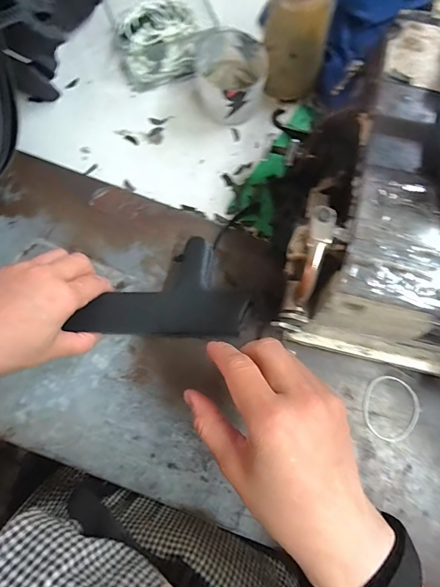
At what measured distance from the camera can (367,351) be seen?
0.34 metres

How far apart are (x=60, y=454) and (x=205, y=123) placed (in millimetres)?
348

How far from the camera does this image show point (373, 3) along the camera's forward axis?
362 millimetres

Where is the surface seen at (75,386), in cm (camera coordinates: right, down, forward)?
(-12.8, 8.2, 34.1)

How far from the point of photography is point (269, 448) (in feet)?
0.63

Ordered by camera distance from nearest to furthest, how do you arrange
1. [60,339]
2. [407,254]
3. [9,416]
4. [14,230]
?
[407,254]
[60,339]
[9,416]
[14,230]

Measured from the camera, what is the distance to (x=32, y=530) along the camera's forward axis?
0.20 m

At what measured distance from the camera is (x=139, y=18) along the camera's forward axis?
0.41 meters

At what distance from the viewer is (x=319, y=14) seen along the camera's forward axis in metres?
0.34

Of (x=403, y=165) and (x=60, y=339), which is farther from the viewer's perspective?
(x=60, y=339)

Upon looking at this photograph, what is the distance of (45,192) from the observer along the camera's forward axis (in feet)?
1.25

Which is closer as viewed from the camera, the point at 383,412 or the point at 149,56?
the point at 383,412

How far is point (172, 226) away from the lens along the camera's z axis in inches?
14.88

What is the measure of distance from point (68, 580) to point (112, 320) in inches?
7.71

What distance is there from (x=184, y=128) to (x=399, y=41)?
0.697 feet

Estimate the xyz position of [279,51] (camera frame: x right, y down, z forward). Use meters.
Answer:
(0.056, -0.230, 0.364)

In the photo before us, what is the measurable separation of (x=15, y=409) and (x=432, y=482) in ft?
1.20

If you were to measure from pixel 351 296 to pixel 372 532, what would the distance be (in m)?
0.13

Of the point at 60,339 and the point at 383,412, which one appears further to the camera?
the point at 383,412

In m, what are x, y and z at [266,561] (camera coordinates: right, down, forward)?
(0.037, 0.214, 0.307)

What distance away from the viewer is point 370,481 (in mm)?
328

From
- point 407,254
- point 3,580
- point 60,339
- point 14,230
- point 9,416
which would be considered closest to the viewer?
point 3,580

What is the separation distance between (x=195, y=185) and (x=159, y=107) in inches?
3.92
